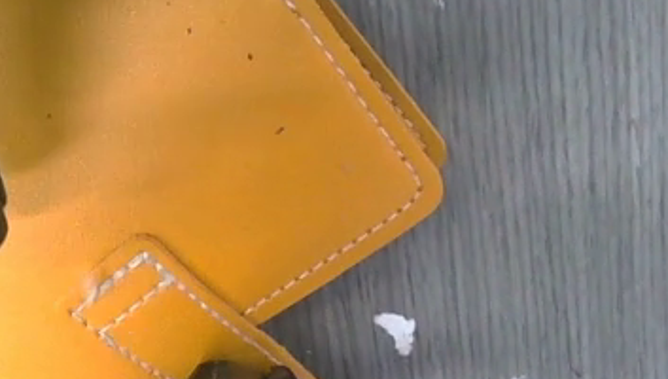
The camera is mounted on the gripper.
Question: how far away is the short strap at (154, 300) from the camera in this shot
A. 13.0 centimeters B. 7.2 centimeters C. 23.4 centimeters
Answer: A

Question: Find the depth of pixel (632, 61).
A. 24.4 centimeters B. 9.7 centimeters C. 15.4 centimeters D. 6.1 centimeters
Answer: C

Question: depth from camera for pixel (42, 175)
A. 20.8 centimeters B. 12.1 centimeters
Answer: B

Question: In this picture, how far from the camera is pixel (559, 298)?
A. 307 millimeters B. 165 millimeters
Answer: B

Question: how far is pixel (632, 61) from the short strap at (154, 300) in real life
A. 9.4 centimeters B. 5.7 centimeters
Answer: A

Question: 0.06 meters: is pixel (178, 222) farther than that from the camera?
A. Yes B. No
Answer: A

